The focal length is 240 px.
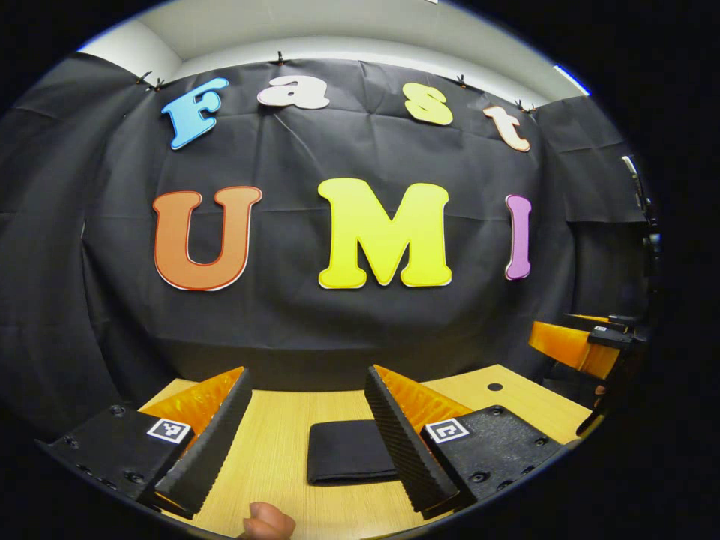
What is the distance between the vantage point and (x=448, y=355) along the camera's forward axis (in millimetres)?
636

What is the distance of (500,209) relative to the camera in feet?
2.020

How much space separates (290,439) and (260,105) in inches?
38.75

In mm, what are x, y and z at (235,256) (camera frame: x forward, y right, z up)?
(495, -282, 36)

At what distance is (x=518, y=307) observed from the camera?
0.664 meters

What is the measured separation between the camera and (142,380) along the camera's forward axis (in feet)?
1.418

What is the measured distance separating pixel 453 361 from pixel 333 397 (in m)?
0.372

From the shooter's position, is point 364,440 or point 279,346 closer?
point 364,440

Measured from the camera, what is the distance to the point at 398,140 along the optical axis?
586mm

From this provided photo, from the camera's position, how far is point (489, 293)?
2.057 ft

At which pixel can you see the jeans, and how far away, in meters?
[348, 451], 0.331 meters

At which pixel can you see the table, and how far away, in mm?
[278,442], 339 mm

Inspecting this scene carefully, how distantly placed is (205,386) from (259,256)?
1.496 feet

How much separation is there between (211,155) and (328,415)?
0.817m

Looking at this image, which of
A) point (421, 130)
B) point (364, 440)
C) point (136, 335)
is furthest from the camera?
point (421, 130)

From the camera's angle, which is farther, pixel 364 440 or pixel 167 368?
pixel 167 368

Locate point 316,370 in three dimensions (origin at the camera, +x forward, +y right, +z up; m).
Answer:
(0.554, -0.102, -0.289)

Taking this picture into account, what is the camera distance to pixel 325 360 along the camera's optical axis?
0.551 metres

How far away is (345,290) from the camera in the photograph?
1.821 feet
